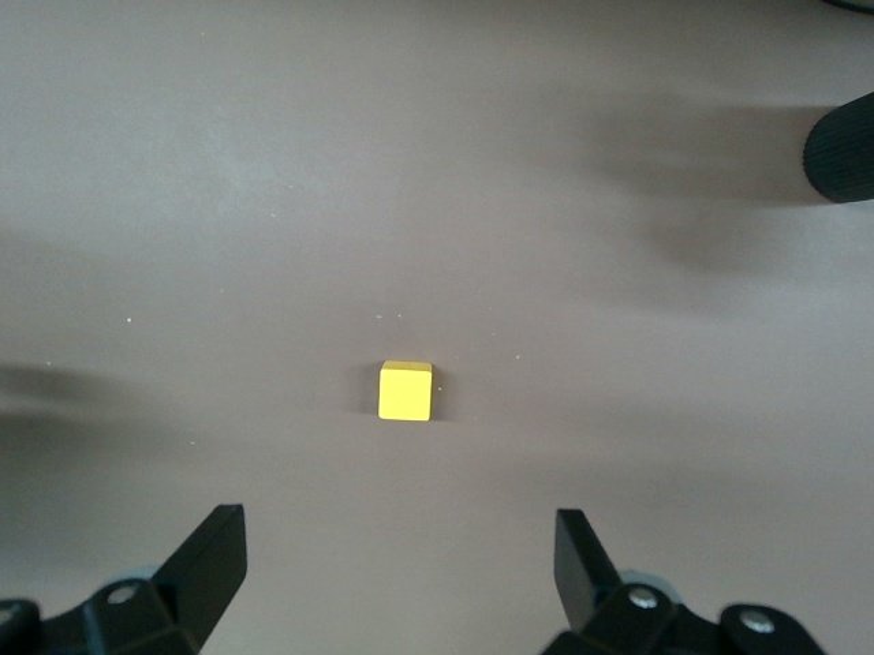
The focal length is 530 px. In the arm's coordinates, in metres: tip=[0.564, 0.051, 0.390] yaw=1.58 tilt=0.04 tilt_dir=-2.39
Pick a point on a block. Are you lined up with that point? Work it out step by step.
Block: at (406, 390)
Where the gripper would land: (436, 352)
Error right in the picture: about -0.028 m
Error up in the picture: about -0.031 m
Picture right, in the arm's axes = (cos(yaw), sin(yaw)) = (cos(1.58), sin(1.58)) = (-0.009, 1.000)
Picture up, in the arm's axes = (-sin(yaw), cos(yaw)) = (-1.000, -0.009)
Move = error right * picture right + error up * picture up = -0.028 * (-0.009, 1.000) + (-0.031) * (-1.000, -0.009) = (0.031, -0.028) m
Target = tip + move = (0.564, 0.051) + (0.031, -0.028) = (0.595, 0.023) m
Distance to move = sqrt(0.031^2 + (-0.028)^2) = 0.042 m
Lined up (within 0.02 m)? 0.042 >= 0.02, so no
